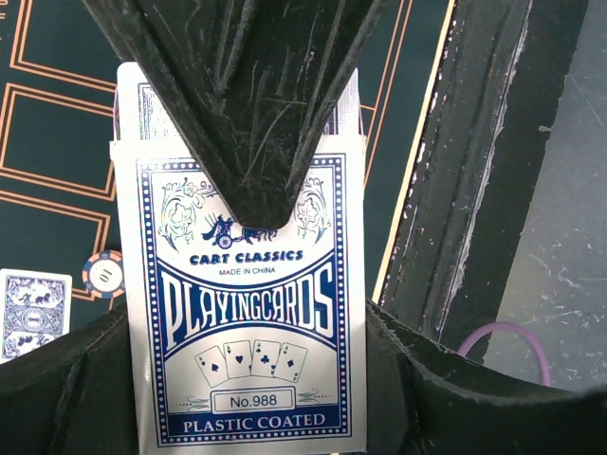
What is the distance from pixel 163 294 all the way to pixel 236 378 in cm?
3.0

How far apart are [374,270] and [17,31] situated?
1.216 feet

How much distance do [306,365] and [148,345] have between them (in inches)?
1.68

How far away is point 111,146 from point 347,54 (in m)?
0.060

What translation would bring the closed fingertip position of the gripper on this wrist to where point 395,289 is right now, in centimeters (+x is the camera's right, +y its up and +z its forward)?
(10.2, -3.2, 23.4)

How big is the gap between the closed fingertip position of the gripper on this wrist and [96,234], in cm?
25.9

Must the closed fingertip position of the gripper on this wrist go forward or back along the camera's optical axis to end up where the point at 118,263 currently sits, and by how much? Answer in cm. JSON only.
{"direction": "forward", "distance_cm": 18.7}

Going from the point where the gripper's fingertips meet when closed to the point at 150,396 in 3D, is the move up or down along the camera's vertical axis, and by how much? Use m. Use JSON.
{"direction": "down", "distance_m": 0.019}

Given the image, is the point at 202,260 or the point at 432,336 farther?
the point at 432,336

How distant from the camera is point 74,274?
0.347 metres

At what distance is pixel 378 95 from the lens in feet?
1.200

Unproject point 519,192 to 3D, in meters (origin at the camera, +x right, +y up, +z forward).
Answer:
(0.195, 0.031, 0.383)

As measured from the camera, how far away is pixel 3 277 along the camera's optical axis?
0.340 m

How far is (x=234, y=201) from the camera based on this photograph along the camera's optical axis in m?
0.088

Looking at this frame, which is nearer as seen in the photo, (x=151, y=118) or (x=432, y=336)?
(x=151, y=118)

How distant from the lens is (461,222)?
0.381 metres

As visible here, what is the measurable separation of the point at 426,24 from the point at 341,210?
32.4 centimetres

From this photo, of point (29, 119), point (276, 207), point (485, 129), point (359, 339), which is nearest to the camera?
point (276, 207)

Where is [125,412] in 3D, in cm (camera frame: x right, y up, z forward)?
(-4.6, -4.8, 10.1)

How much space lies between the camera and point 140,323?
0.343 ft

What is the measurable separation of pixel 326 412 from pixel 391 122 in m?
0.303

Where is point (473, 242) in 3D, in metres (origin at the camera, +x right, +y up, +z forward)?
(0.155, -0.014, 0.383)

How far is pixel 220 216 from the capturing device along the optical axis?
0.105m

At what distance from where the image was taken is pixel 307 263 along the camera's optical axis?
0.108m

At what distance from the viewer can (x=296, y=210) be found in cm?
10.6

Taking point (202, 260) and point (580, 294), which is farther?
point (580, 294)

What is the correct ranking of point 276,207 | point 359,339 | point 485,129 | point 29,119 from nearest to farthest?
point 276,207 < point 359,339 < point 29,119 < point 485,129
